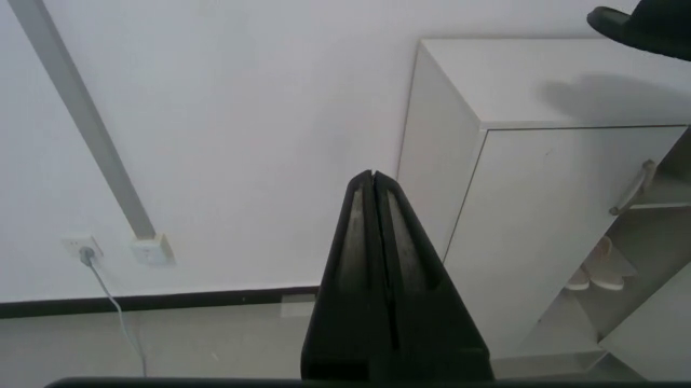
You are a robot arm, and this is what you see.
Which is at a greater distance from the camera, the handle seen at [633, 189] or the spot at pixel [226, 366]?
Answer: It's the spot at pixel [226, 366].
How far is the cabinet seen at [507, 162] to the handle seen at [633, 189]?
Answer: 23.6cm or so.
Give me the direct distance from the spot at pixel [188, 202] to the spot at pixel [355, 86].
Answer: It's about 49.8cm.
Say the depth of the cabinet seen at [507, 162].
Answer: Around 44.8cm.
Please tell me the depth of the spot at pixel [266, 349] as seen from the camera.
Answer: It's about 109.4cm away.
